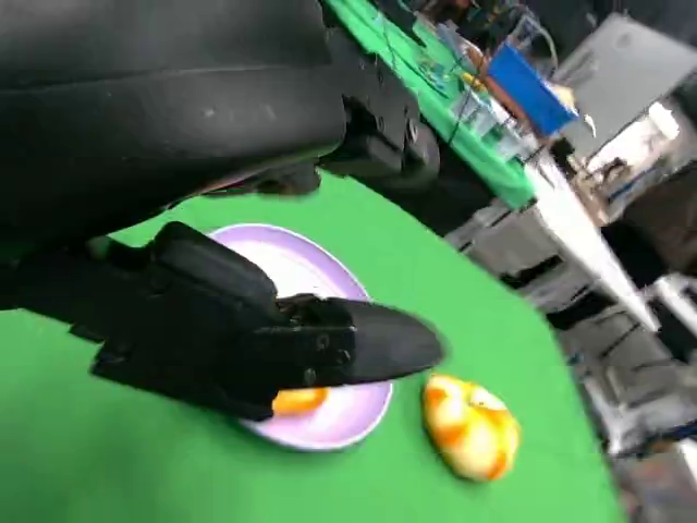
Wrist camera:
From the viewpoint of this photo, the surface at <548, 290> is 126.5 centimetres away.
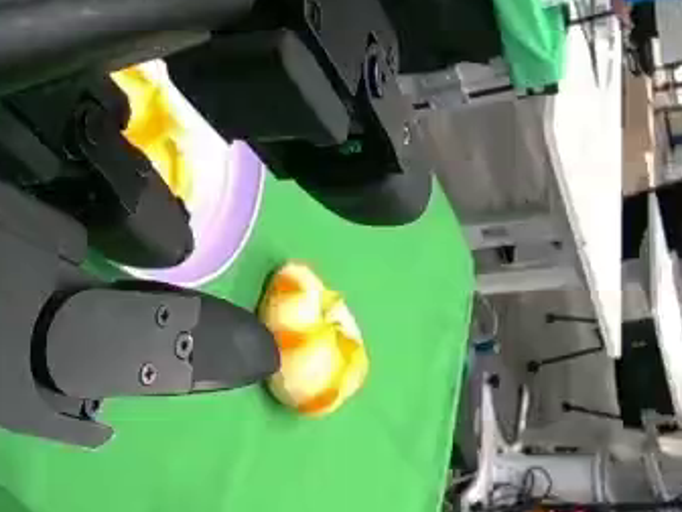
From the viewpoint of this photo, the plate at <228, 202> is 49.7 centimetres away.
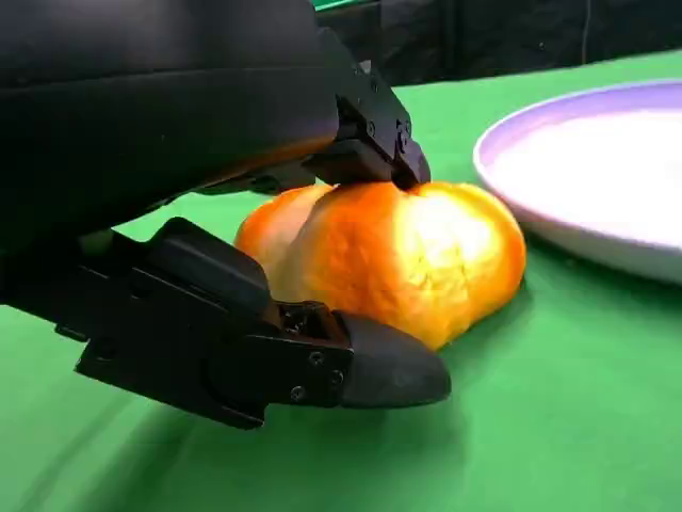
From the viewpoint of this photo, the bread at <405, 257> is 11.4 centimetres away.
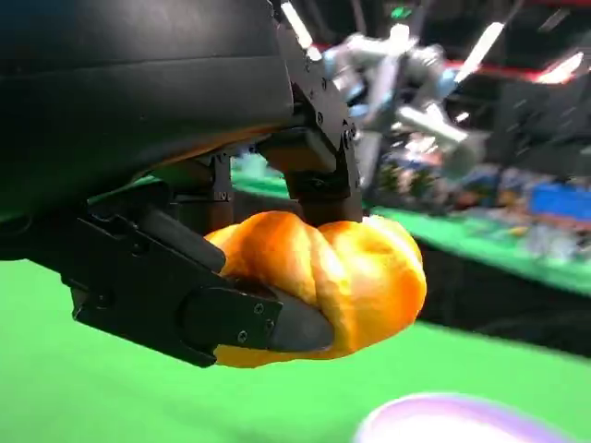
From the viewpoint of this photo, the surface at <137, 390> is 27.0 centimetres away.
